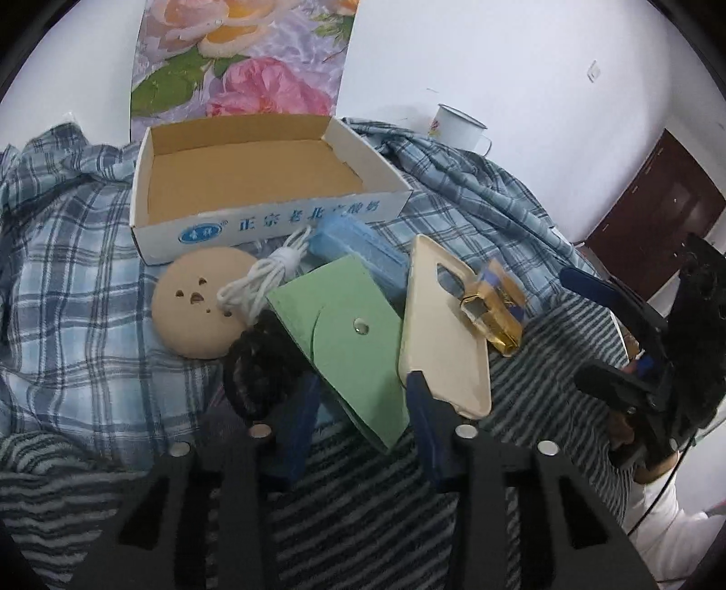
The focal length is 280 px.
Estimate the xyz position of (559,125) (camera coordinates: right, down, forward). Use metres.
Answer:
(0.721, -0.667, 0.667)

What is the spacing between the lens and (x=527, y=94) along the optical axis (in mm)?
517

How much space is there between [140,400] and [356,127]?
1.338 ft

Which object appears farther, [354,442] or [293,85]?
[293,85]

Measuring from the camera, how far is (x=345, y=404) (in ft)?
0.368

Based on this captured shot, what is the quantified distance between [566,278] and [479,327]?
0.271ft

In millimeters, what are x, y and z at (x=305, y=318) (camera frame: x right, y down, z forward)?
(-26, 5, 124)

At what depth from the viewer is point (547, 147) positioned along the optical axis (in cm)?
75.0

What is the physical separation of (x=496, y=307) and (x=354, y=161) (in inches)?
9.25

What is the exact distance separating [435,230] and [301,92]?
0.269 meters

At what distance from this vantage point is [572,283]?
16.9 centimetres

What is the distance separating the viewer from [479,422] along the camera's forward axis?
15.5 cm

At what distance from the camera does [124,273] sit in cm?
15.1

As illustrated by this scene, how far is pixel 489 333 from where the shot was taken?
18.9 centimetres

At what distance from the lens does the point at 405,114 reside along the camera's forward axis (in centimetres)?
48.2

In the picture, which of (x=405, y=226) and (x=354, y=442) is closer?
(x=354, y=442)

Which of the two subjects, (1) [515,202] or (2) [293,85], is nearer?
(2) [293,85]

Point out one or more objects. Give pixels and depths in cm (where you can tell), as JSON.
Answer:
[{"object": "blue packet", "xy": [359, 245], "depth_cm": 17.9}, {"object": "beige phone case", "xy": [445, 327], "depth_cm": 18.0}, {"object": "green snap pouch", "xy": [350, 336], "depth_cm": 13.2}, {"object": "white cable", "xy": [268, 282]}, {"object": "black hair tie", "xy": [259, 363]}, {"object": "beige round puff", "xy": [195, 313], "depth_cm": 14.0}]
